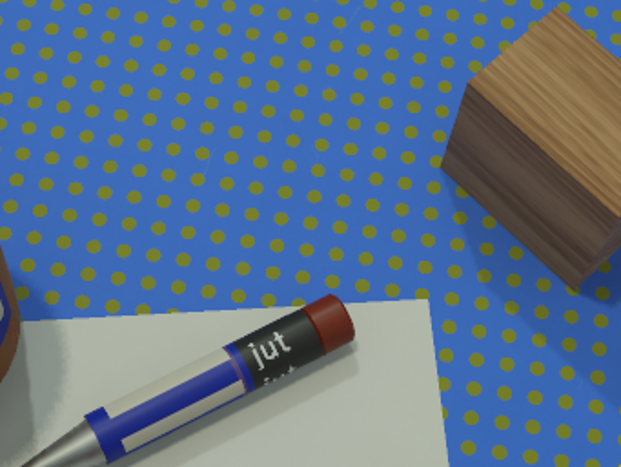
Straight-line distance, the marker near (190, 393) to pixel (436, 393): 79 millimetres.
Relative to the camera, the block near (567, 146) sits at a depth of 428 millimetres.
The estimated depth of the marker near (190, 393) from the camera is 431 millimetres.
